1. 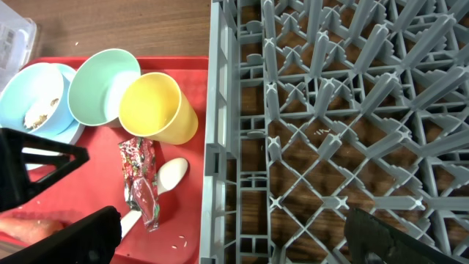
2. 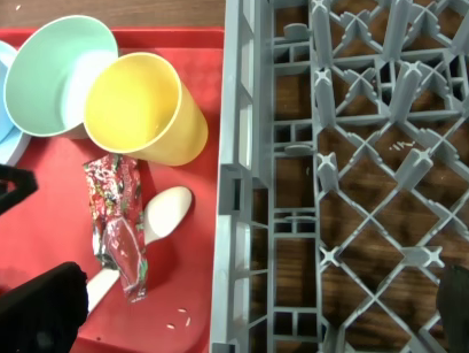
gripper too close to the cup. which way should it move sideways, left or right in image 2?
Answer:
right
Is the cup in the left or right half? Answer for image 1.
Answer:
left
